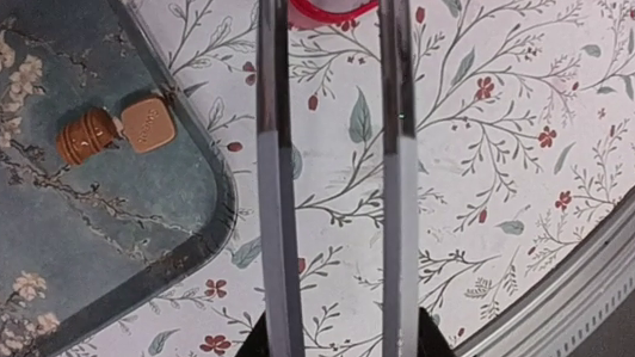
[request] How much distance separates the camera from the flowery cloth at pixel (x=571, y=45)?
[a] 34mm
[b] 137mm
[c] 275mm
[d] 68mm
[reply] [c] 275mm
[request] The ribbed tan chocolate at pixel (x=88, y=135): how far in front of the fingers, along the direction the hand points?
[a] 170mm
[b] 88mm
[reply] [b] 88mm
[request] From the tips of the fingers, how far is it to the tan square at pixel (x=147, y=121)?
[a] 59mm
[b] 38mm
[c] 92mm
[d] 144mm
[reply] [d] 144mm
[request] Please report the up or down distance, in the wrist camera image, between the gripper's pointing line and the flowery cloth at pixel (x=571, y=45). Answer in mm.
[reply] up 19mm
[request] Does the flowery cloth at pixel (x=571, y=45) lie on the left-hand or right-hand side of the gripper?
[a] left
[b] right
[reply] [b] right
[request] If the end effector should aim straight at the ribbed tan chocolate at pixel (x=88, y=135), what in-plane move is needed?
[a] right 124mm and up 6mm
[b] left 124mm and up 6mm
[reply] [b] left 124mm and up 6mm
